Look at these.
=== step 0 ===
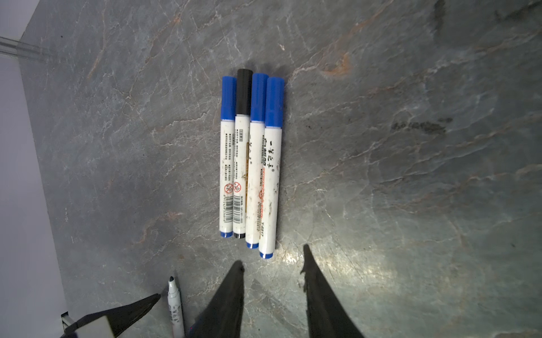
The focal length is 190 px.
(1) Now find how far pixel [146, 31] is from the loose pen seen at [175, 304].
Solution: ~316mm
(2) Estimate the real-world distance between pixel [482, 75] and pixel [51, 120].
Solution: ~689mm
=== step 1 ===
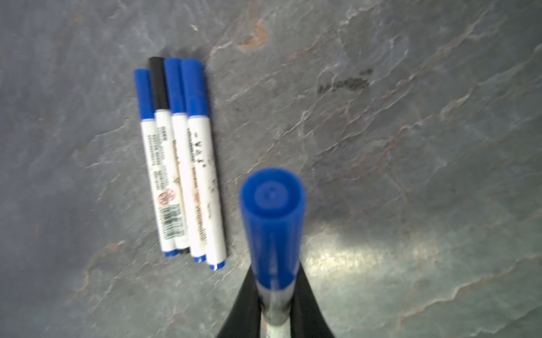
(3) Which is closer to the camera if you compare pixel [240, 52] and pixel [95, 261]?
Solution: pixel [240, 52]
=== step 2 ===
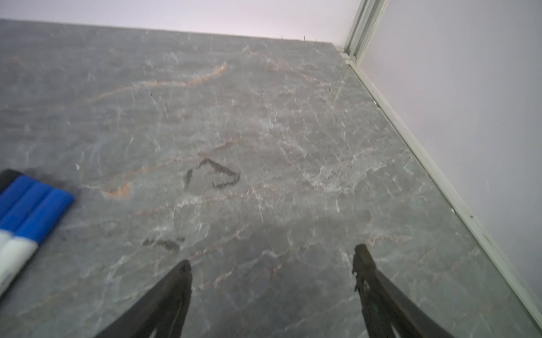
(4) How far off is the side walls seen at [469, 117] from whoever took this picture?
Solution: ~235mm
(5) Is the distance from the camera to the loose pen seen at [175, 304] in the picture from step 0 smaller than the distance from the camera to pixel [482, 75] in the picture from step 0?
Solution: no
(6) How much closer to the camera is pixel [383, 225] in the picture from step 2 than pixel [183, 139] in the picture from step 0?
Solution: 42mm
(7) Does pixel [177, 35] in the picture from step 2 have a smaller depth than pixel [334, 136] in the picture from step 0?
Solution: no
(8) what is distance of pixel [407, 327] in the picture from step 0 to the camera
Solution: ~126mm
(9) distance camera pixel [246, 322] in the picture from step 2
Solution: ~121mm
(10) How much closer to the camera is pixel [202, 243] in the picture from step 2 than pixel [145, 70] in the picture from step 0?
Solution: 91mm
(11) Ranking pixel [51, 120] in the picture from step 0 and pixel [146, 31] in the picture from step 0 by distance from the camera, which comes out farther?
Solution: pixel [51, 120] in the picture from step 0
